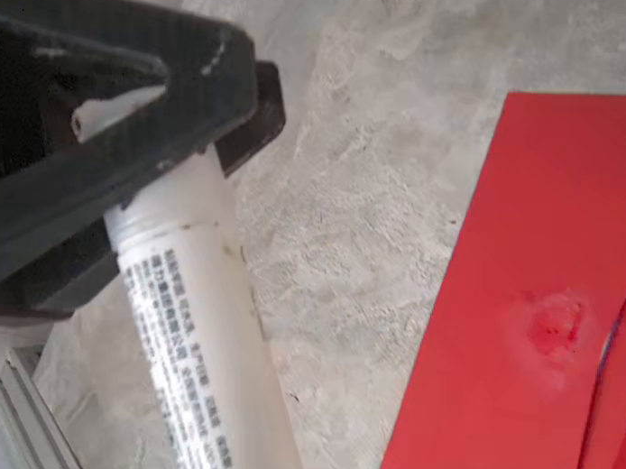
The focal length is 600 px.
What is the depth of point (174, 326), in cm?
11.6
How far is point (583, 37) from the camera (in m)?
0.313
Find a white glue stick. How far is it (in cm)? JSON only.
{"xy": [173, 231], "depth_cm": 11.6}
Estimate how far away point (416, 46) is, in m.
0.389
